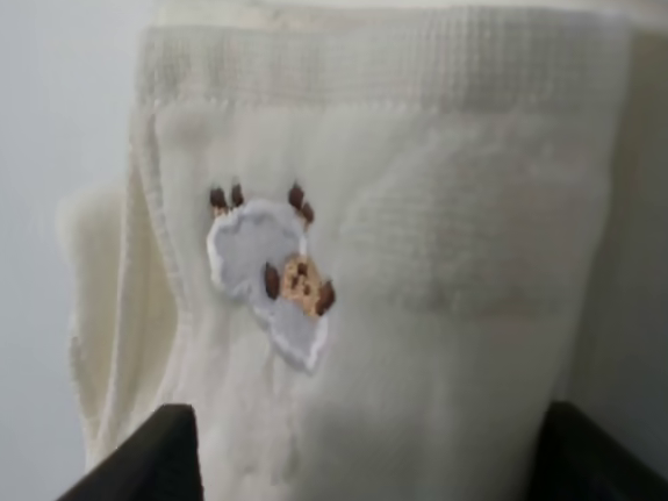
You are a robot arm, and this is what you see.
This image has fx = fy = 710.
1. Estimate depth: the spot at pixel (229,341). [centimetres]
Roughly 15 cm.
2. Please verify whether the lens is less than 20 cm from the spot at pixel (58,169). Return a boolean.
False
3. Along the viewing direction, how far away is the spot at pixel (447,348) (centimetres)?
About 11 cm.
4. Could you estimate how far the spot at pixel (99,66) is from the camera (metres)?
It's roughly 0.24 m from the lens.
